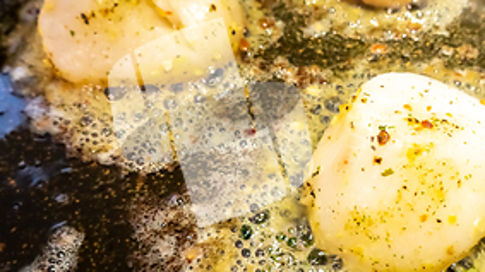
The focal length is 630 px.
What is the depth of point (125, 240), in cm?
14.9
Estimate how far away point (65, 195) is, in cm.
15.5
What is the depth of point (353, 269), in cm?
14.0
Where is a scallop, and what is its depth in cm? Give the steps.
Position in the image: (408, 178)
Opposite edges: (328, 252), (484, 105)
Apparent size = √((484 − 328)² + (252 − 105)²) = 214 px
Physical size ≈ 4.6 cm
Distance from the camera = focal length × physical size / apparent size = 630 × 4.6 / 214 = 13.5 cm
